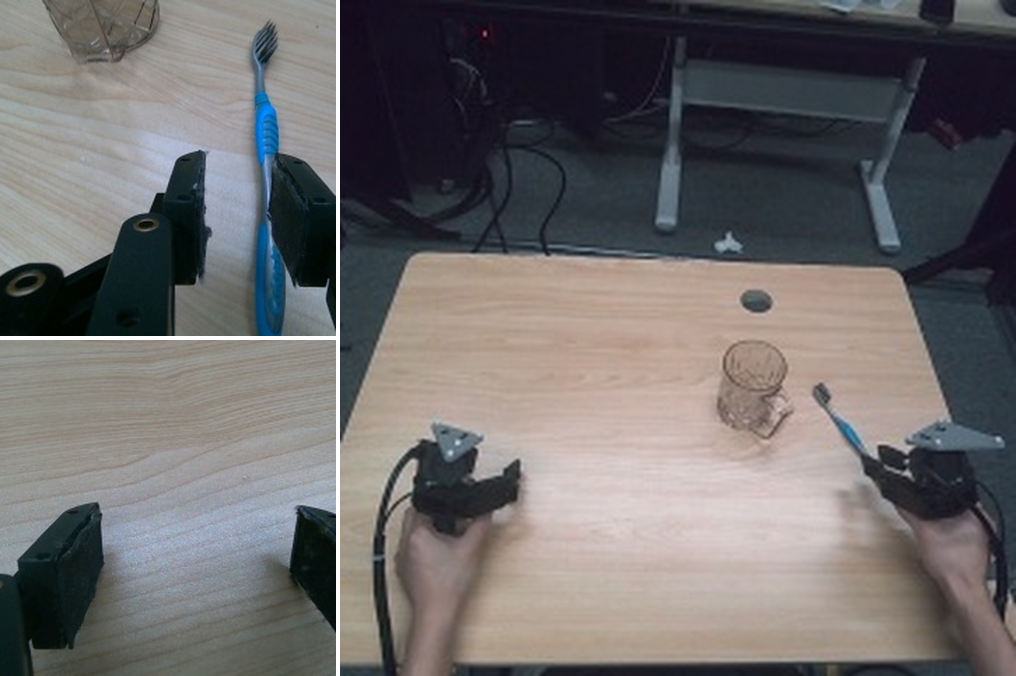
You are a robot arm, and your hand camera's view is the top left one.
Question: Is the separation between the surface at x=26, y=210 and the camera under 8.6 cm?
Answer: No

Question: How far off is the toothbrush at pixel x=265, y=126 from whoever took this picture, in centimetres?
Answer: 15.3 cm

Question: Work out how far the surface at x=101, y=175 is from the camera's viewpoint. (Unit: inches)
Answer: 6.4 in

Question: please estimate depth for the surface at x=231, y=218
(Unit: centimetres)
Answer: 14.3 cm

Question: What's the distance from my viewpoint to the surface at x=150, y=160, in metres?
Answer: 0.165 m

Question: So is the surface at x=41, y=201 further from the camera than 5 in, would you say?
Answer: Yes

